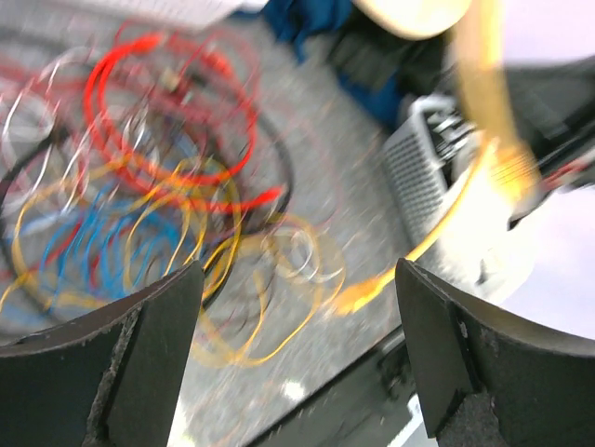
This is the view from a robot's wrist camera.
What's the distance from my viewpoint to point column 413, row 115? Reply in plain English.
That's 562 mm.
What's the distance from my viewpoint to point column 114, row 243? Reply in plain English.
That's 337 mm.
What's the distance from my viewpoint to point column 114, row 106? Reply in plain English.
That's 369 mm.
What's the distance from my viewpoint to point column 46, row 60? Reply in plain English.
That's 342 mm.
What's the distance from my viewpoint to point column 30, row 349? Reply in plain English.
That's 64 mm.
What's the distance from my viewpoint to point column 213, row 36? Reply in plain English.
That's 479 mm.
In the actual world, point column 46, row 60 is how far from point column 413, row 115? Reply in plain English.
About 469 mm, straight-line.
